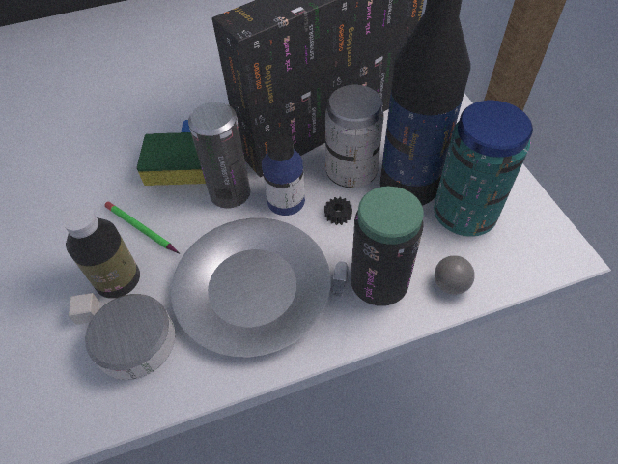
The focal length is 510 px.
Looking through the camera, the surface at 353,162 is about 24.5 in away.
The pen seen at 140,226 lies at a distance from the bottle seen at 283,176 of about 7.6 in.
Looking through the camera, the block seen at 83,307 is about 21.7 in away.
